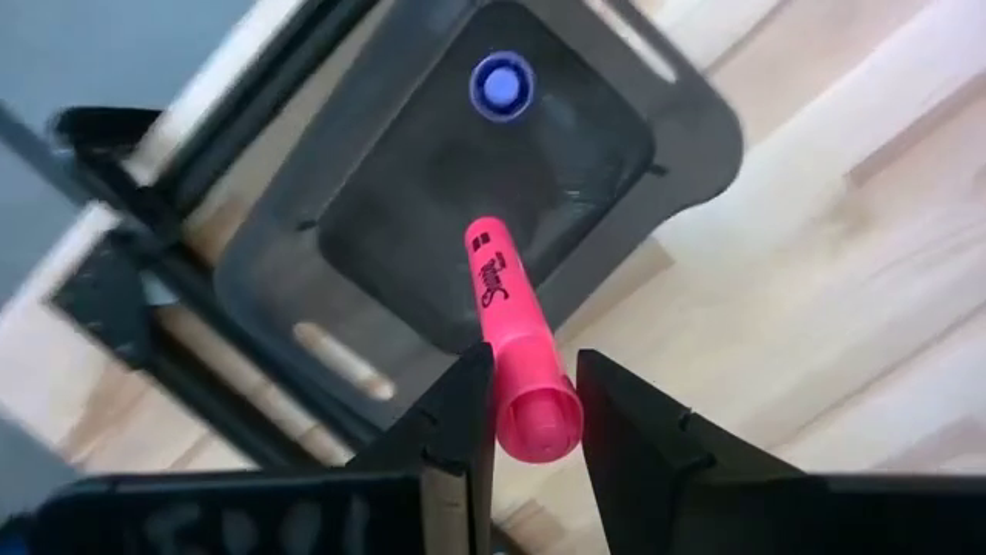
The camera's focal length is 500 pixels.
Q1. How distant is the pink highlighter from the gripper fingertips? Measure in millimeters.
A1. It's 15 mm.

